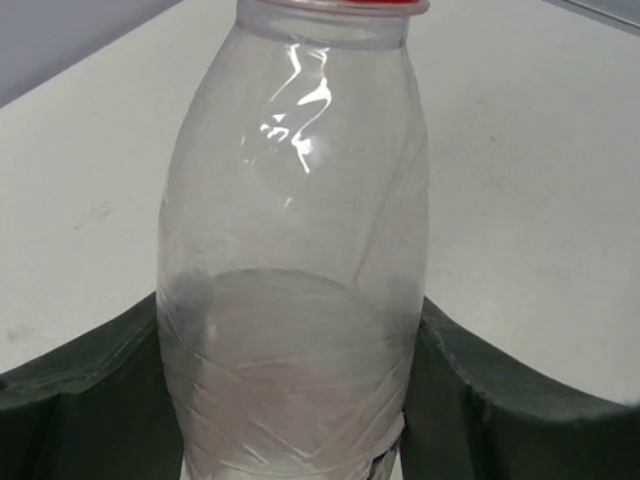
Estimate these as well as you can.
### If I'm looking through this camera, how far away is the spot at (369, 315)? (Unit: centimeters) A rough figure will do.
9 centimeters

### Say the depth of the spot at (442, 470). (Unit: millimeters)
89 millimeters

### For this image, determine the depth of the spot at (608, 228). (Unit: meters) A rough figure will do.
0.44 meters

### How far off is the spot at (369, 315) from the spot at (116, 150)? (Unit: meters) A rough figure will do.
0.49 meters

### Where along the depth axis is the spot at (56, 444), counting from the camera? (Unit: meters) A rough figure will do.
0.06 meters

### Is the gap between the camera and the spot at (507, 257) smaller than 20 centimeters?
nope

